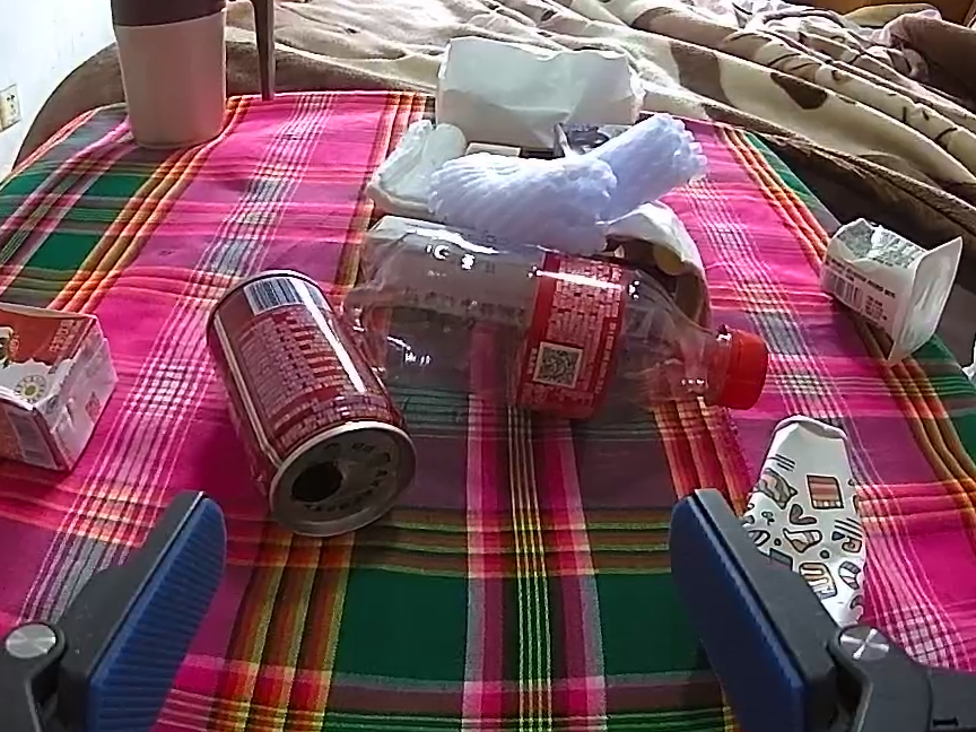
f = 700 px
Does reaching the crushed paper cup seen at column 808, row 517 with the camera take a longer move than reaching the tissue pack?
no
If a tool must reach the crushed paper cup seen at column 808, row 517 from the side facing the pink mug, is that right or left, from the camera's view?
left
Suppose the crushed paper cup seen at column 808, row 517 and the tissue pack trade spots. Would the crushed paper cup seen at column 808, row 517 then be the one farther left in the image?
yes
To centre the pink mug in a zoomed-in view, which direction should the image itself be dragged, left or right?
right
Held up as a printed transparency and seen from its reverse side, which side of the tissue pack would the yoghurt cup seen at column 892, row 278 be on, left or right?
left
